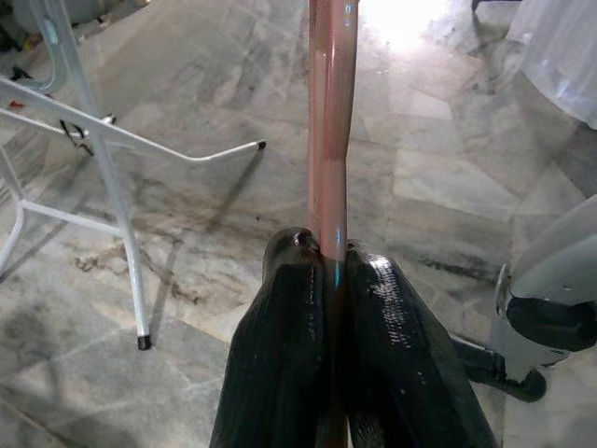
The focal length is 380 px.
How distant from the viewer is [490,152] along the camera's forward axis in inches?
39.37

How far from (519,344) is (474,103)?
816 mm

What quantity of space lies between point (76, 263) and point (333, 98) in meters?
1.115

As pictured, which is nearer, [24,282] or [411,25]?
[24,282]

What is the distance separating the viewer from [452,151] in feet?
3.342

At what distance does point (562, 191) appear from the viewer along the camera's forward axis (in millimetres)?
917

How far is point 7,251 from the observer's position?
3.273ft

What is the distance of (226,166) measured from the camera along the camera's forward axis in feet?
3.613

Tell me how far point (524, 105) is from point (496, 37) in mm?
315

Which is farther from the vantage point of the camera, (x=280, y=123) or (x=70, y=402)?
(x=280, y=123)

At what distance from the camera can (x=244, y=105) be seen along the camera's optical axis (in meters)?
1.224

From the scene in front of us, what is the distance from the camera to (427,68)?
1.198 metres

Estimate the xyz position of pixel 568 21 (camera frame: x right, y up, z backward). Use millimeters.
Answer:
(670, 514, -975)

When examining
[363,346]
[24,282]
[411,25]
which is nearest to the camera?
[363,346]

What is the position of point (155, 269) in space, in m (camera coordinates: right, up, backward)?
(-0.377, -0.115, -0.959)

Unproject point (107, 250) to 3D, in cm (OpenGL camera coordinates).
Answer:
(-52.5, -7.2, -101.0)

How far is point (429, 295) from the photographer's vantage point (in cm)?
83.8

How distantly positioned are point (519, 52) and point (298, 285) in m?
1.409

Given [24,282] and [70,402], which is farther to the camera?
[24,282]

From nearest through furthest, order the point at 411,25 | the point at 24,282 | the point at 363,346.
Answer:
the point at 363,346 < the point at 24,282 < the point at 411,25

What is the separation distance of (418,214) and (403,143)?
23.1cm

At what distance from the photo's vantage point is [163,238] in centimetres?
100.4

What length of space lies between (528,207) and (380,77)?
593mm
